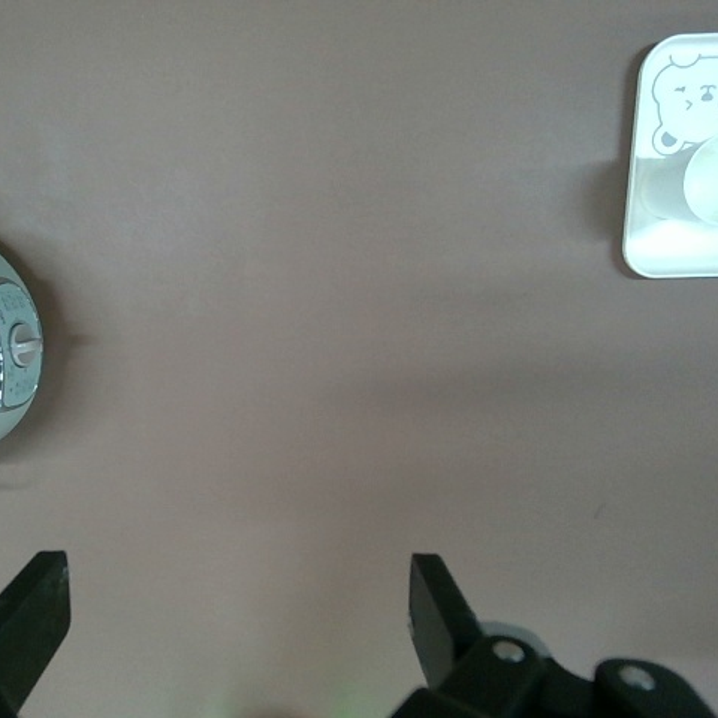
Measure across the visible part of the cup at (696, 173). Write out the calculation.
Real size ≈ 6.7 cm
Edges: (696, 145), (696, 220)
Size in pixels = 220 − 145 = 75 px
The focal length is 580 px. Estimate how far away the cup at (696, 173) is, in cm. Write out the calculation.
Depth = focal length × real size ÷ size in pixels = 580 × 6.7 ÷ 75 = 51.8 cm
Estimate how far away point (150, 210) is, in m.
0.583
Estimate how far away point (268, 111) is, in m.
0.561
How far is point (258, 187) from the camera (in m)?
0.575
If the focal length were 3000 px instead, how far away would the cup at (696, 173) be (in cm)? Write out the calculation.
Depth = focal length × real size ÷ size in pixels = 3000 × 6.7 ÷ 75 = 268.0 cm
